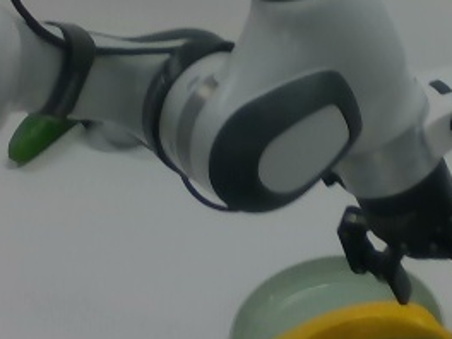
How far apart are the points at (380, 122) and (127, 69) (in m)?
0.181
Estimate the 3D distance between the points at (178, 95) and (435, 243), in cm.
24.8
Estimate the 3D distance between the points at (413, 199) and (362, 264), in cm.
13.0
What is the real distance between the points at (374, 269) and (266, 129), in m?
0.275
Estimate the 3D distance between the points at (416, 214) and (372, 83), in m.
0.130
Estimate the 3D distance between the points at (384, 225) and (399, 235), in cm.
1.4
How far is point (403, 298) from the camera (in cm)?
89.2
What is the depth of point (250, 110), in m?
0.659
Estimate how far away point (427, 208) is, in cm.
77.4
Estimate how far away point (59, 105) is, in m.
0.705
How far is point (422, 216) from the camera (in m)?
0.776
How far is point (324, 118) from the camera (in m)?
0.670
